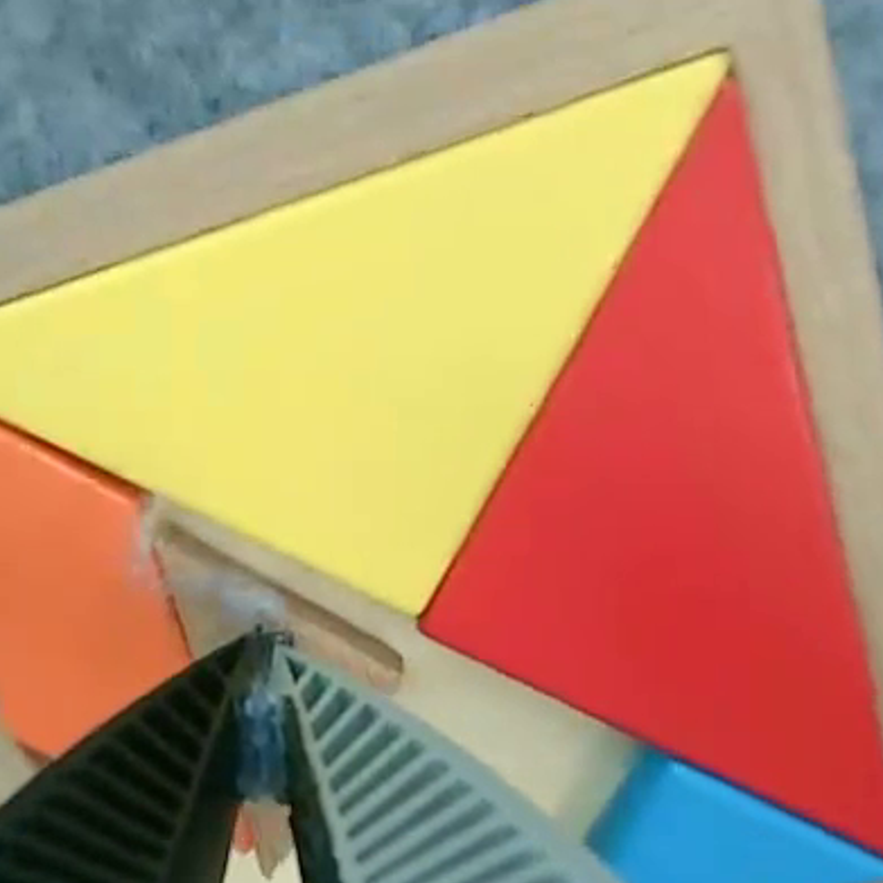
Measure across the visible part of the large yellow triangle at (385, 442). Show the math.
Physical size ≈ 4.4 cm
Endpoints: (299, 201), (437, 586)
Apparent size = √((437 − 299)² + (586 − 201)²) = 409 px
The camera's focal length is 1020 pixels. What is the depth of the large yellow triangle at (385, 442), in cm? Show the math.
Depth = focal length × physical size ÷ apparent size = 1020 × 4.4 ÷ 409 = 11.0 cm
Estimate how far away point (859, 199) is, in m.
0.11
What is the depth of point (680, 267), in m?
0.10
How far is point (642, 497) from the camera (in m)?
0.11
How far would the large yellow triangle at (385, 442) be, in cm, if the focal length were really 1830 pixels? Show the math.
Depth = focal length × physical size ÷ apparent size = 1830 × 4.4 ÷ 409 = 19.7 cm
